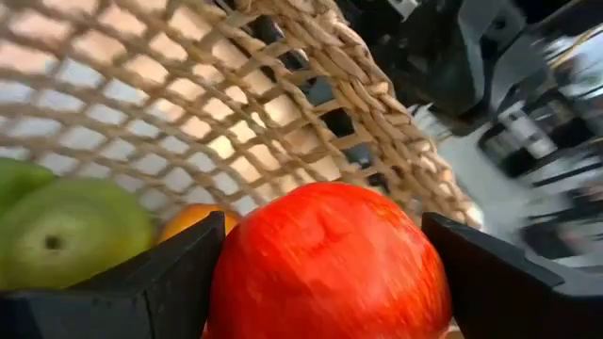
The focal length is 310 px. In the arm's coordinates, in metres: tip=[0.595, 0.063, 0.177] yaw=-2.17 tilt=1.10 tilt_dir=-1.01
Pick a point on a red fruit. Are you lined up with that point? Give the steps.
Red fruit: at (330, 264)
Going straight down, the gripper lands at: (328, 224)
Error right in the picture ≈ -0.017 m
Error up in the picture ≈ -0.023 m
Picture right, in the arm's axes = (cos(yaw), sin(yaw)) = (cos(-2.17), sin(-2.17)) = (-0.564, -0.826)
Picture up, in the arm's axes = (-sin(yaw), cos(yaw)) = (0.826, -0.564)
Move = error right × picture right + error up × picture up = -0.017 × (-0.564, -0.826) + (-0.023) × (0.826, -0.564) = (-0.009, 0.027) m
New position = tip + move = (0.595, 0.063) + (-0.009, 0.027) = (0.586, 0.090) m
Length of the move = √((-0.009)² + 0.027²) = 0.028 m
Lined up (within 0.02 m)? 0.028 ≥ 0.02, so no
